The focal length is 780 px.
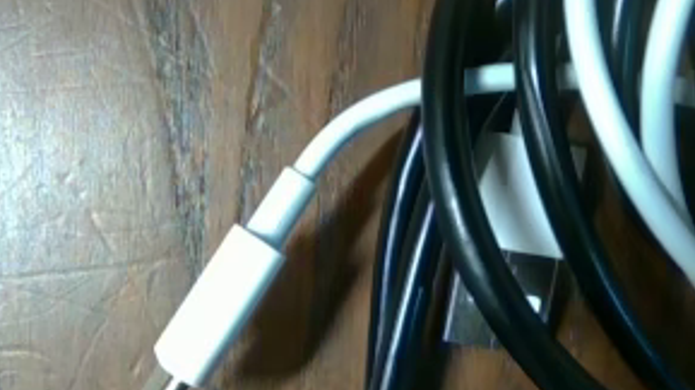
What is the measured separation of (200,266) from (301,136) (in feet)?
0.068

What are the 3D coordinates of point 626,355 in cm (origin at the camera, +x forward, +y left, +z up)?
(8.4, -3.0, -1.7)

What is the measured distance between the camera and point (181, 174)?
9.8cm

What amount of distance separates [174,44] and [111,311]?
3.5 centimetres

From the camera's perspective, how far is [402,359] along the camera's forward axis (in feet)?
0.300

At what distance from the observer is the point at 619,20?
0.079m

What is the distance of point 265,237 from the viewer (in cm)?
9.3

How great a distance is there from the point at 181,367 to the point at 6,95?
0.041 metres

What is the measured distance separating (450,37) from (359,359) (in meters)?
0.041

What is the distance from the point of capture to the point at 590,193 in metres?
0.091

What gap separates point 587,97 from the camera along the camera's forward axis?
0.077 m

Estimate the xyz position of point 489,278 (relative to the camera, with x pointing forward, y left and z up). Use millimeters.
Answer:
(80, -15, -9)

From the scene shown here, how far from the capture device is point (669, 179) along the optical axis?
7.8 cm

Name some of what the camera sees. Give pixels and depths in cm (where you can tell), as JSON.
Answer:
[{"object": "white plug", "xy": [217, 321], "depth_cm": 9.2}, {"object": "black cable", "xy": [453, 61]}]

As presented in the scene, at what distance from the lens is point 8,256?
0.328 feet
